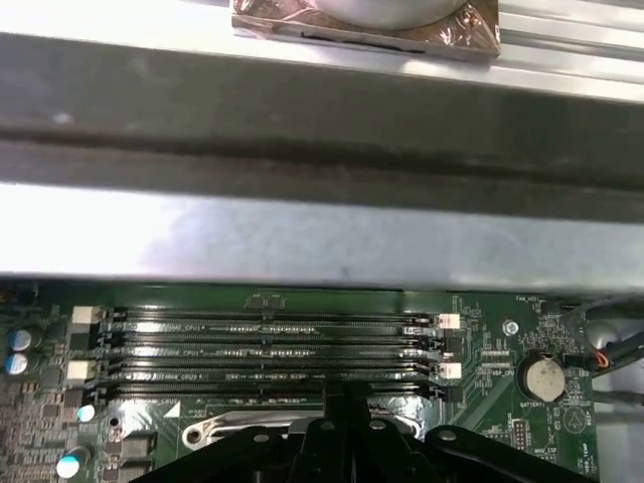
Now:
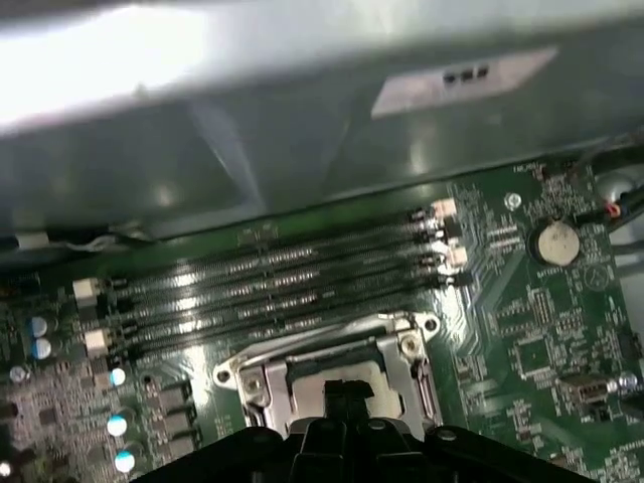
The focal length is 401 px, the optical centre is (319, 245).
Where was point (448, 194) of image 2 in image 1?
[452, 306]
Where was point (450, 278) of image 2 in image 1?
[441, 389]
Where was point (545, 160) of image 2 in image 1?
[547, 297]
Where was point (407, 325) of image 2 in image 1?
hidden
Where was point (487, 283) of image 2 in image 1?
[472, 401]
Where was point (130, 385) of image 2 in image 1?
[94, 424]
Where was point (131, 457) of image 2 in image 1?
out of view
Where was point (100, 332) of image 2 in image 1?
[85, 363]
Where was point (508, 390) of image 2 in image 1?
out of view
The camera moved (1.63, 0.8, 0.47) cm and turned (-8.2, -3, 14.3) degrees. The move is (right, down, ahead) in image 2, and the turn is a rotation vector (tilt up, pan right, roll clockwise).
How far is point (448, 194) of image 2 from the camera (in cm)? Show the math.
Match in image 1: (452, 306)
Lens distortion: small
With the camera's turn undone = (452, 306) rotated by (8.2, 3, -14.3) degrees = (479, 212)
Shift in x = 479 − 448 = 31 px
Pixels from centre = 479 − 319 = 160 px
Depth = (focal length × move right − pixels from centre × move ahead) ÷ shift = (401 × 1.63 − 160 × 0.47) ÷ 31 = (653.63 − 75.2) ÷ 31 = 578.43 ÷ 31 = 18.7 cm
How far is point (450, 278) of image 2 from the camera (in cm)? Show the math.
Match in image 1: (441, 389)
Lens distortion: small
With the camera's turn undone = (441, 389) rotated by (8.2, 3, -14.3) degrees = (484, 294)
Shift in x = 484 − 450 = 34 px
Pixels from centre = 484 − 319 = 165 px
Depth = (focal length × move right − pixels from centre × move ahead) ÷ shift = (401 × 1.63 − 165 × 0.47) ÷ 34 = (653.63 − 77.55) ÷ 34 = 576.08 ÷ 34 = 16.9 cm
